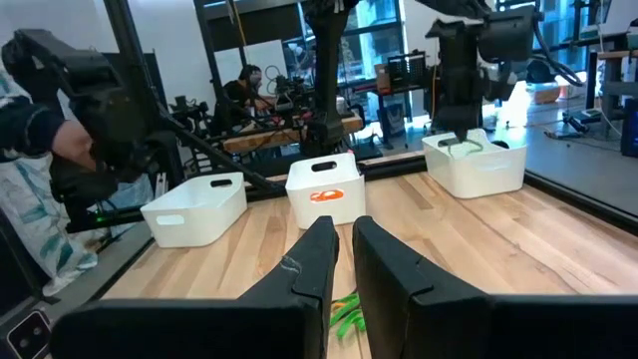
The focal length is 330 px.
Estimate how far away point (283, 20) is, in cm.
269.2
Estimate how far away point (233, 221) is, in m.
0.67
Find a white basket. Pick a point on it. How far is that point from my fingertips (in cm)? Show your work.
Where the fingertips would meet: at (349, 235), depth ≈ 10.9 cm
White basket: at (191, 214), depth ≈ 56.9 cm
Forward = object depth - fingertip depth = 56.9 - 10.9 = 46.0 cm
Right of the fingertips ≈ -23.2 cm
Down from the fingertips ≈ 4.2 cm
Total distance = sqrt(forward^2 + right^2 + down^2) = sqrt(46.0^2 + (-23.2)^2 + 4.2^2) = 51.7 cm
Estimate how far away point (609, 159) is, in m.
2.51
